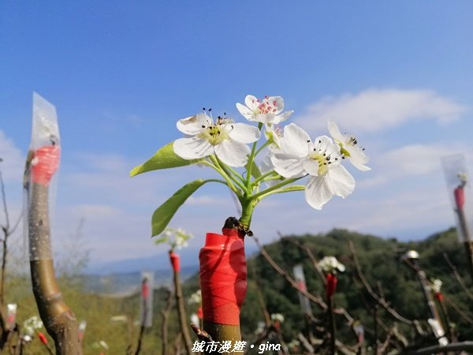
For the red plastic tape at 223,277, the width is 1.9 cm.
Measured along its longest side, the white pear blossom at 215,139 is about 3.7 cm.
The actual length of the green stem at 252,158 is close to 2.8 cm.
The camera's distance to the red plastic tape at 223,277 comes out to 23.4 cm.
